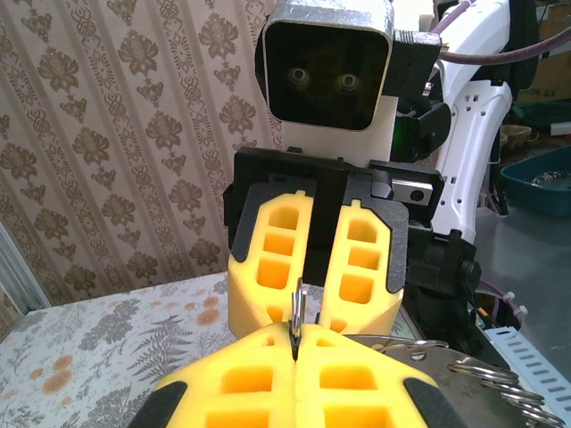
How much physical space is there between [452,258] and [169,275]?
60.0cm

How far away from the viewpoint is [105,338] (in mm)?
593

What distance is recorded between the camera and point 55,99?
1.993 ft

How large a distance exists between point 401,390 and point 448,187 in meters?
0.390

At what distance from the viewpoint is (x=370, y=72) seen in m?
0.116

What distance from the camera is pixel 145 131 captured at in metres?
0.643

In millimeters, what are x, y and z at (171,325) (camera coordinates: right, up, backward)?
(-201, -190, -594)

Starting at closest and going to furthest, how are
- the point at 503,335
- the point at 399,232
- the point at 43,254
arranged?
the point at 399,232 < the point at 503,335 < the point at 43,254

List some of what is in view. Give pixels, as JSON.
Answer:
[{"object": "keyring", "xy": [297, 308]}]

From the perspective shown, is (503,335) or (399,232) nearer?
(399,232)

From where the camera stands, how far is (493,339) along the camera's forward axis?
1.469 feet

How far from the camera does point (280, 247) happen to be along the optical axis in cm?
12.5

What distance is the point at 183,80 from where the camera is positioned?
61.3 cm

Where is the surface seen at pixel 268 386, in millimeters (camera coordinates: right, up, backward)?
(-4, -36, -72)

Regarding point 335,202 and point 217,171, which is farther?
point 217,171

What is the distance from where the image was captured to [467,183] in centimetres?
40.0

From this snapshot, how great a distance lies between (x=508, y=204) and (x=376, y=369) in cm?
79.6

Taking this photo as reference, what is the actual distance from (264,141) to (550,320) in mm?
529
